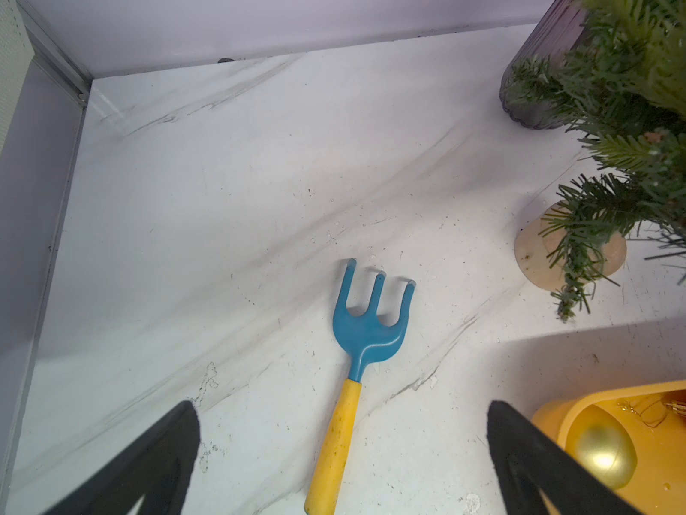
Is the gold ornament located at column 600, row 446 to the gripper's left or to its right? Tell me briefly.
Easy: right.
Compute the x-y correction (gripper frame, no approach) needed to point the gripper at the yellow handle. Tell me briefly.
Shift 0.8 cm to the left and 16.7 cm down.
From where this photo was taken, how far away is the gold ornament located at column 600, row 446? Tell me briefly.
Estimated at 22.1 cm.
How far away along the pointing direction is the yellow handle from the gripper fingertips? Tell me briefly.
Around 8.1 cm forward.
